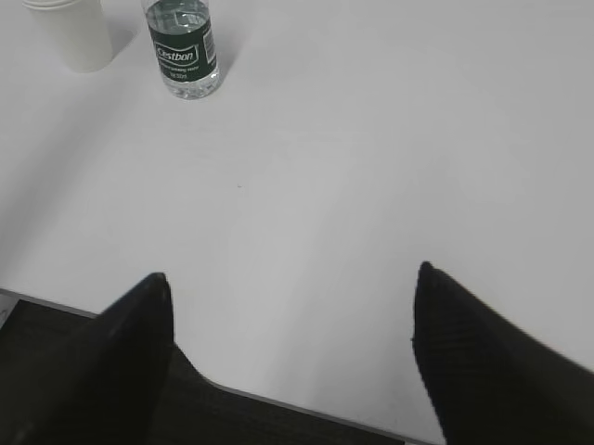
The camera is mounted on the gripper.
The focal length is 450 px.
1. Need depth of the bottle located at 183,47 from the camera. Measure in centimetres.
I'd say 42.1 cm.
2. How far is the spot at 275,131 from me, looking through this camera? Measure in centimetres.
It's 44.9 cm away.
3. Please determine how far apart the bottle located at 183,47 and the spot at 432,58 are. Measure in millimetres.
It's about 272 mm.
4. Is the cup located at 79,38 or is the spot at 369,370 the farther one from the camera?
The cup located at 79,38 lies farther out.
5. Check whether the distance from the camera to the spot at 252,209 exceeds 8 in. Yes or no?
yes
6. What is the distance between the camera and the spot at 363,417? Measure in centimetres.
It's 30.5 cm away.
